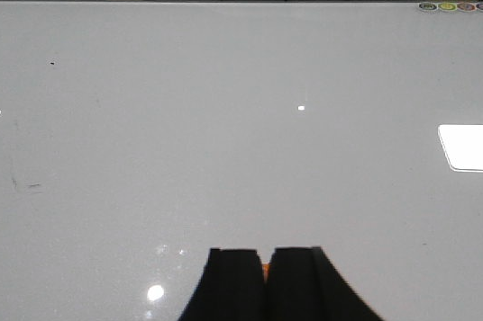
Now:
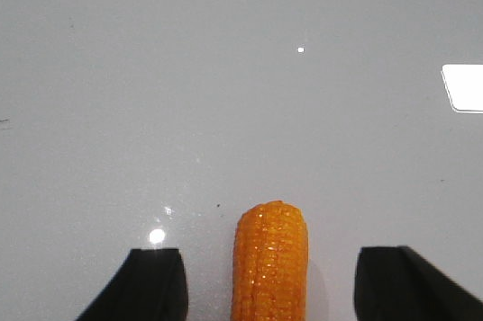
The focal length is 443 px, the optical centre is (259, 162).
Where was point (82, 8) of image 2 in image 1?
[107, 80]
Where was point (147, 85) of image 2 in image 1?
[166, 150]
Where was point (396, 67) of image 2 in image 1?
[396, 129]
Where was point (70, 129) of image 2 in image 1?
[95, 192]
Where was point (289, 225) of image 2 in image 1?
hidden
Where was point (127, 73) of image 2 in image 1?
[148, 139]
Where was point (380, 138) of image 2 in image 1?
[383, 196]
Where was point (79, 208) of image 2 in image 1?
[103, 267]
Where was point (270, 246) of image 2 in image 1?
hidden
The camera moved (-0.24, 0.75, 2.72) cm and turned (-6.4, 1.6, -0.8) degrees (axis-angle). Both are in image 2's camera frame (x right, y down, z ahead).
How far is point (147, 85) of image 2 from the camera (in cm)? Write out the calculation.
Same point in image 1: (166, 150)
Lens distortion: small
With the camera's turn undone = (166, 150) rotated by (6.4, -1.6, 0.8) degrees = (153, 98)
Shift in y = 98 − 85 = 13 px
Pixels from centre = 98 − 162 = -64 px
Depth = (focal length × move down − pixels from centre × move ahead) ÷ shift = (443 × 0.75 − (-64) × 2.72) ÷ 13 = (332.25 − (-174.08)) ÷ 13 = 506.33 ÷ 13 = 38.9 cm
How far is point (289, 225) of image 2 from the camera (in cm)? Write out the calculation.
Same point in image 1: hidden, so can't triangulate
Estimated depth ≈ 25.5 cm
